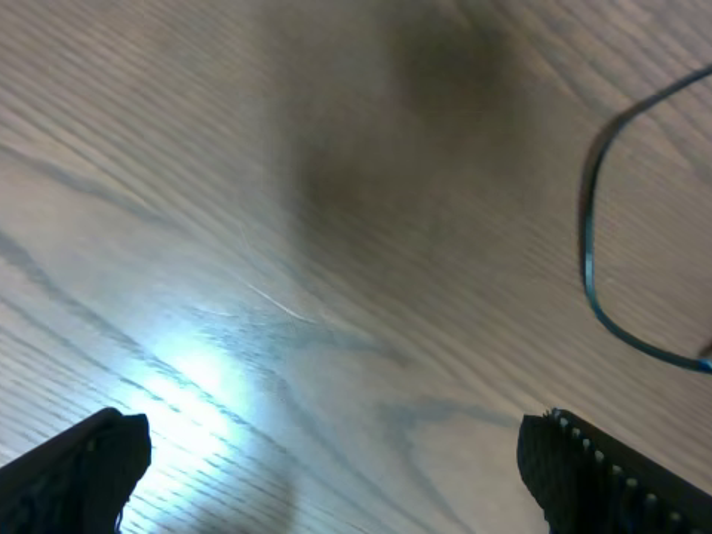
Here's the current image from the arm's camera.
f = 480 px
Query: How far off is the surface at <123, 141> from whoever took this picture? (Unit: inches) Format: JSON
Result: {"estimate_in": 10.0}
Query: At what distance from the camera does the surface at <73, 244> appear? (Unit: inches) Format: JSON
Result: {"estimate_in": 9.9}
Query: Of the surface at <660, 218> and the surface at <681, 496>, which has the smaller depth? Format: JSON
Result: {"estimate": "surface at <681, 496>"}
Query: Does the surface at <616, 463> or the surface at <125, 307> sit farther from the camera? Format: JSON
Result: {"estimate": "surface at <125, 307>"}
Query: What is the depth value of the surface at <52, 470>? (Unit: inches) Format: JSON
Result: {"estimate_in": 2.7}
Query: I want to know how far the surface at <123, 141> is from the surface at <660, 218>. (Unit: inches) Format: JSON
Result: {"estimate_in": 12.4}
